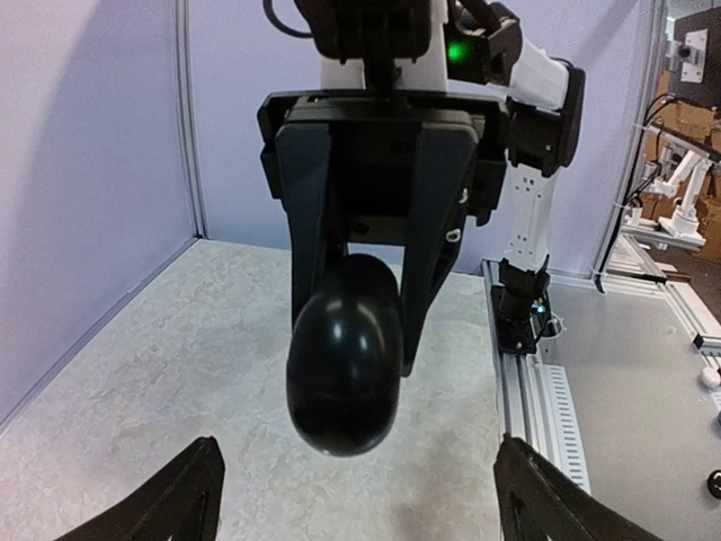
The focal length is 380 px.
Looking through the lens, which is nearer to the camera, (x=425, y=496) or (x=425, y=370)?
(x=425, y=496)

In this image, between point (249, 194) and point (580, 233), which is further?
point (249, 194)

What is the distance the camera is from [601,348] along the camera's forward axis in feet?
2.00

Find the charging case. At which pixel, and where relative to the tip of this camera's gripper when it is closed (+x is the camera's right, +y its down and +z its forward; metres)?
(347, 355), offset (-0.002, -0.035, -0.021)

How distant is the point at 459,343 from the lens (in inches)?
24.89

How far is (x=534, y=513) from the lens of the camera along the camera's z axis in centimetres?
7.3

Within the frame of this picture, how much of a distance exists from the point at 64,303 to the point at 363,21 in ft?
2.35

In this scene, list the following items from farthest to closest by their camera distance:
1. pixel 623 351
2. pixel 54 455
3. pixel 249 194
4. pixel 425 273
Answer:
pixel 249 194
pixel 623 351
pixel 54 455
pixel 425 273

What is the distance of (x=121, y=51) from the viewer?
57.6cm

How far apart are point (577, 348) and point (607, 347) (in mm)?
72

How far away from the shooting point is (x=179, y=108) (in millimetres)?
810

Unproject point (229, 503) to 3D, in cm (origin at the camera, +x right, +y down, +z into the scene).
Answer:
(-14.9, 27.8, 37.2)

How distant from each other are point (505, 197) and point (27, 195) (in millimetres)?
923

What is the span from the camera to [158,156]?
2.531 ft

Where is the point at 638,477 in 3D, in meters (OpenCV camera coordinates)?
(0.389, 0.294, 0.376)

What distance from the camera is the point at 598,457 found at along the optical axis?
1.366 feet

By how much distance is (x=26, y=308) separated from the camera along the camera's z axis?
466 millimetres

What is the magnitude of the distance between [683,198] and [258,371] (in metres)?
1.45
